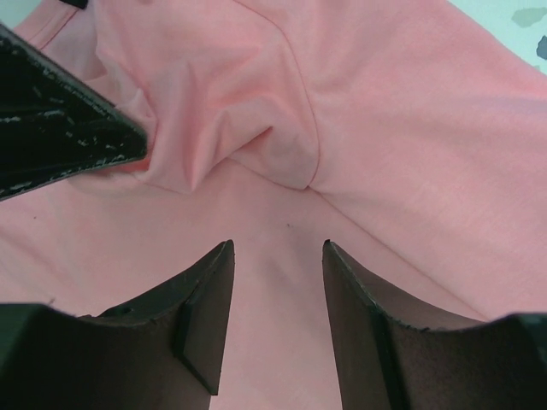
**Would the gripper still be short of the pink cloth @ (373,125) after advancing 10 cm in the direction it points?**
No.

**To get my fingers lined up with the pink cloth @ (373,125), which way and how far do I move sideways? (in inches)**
Right by 2.0 in.

